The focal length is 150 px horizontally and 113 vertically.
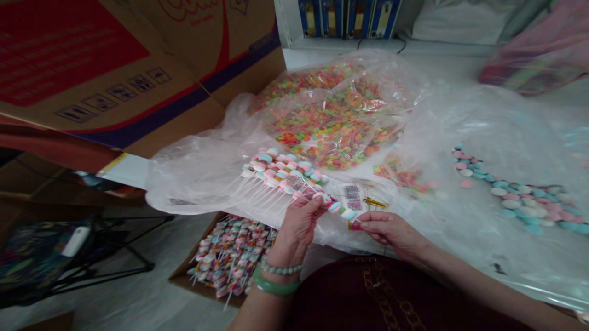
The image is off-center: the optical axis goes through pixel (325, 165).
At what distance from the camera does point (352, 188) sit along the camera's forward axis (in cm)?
38.0

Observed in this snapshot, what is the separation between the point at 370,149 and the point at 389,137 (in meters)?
0.07

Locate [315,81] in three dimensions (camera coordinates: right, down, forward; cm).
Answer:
(-3.1, -34.2, 45.3)

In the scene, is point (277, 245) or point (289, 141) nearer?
point (277, 245)

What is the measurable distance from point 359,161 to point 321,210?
20.6 cm

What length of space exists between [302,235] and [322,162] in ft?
0.78

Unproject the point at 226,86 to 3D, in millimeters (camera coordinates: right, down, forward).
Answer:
(-307, -324, 457)

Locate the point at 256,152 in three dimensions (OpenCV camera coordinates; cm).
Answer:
(-21.0, -5.4, 44.8)

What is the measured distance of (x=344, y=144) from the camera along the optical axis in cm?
44.3

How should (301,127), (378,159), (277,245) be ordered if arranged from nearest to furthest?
1. (277,245)
2. (378,159)
3. (301,127)

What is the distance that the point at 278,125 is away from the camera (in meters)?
0.47

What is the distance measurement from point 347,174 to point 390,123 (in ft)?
0.78

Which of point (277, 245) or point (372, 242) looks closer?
point (277, 245)

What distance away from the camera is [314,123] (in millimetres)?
491

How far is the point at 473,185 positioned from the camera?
0.36m

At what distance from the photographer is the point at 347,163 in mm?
404

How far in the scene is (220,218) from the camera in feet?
1.91

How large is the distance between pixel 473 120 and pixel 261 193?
482 millimetres

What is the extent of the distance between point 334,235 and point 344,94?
1.720ft

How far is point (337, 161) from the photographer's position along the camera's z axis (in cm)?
41.0

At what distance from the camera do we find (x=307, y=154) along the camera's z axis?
17.13 inches

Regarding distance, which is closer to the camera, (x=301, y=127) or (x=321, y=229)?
(x=321, y=229)

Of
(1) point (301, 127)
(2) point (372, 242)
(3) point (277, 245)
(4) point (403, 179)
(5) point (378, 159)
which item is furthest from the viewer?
(1) point (301, 127)
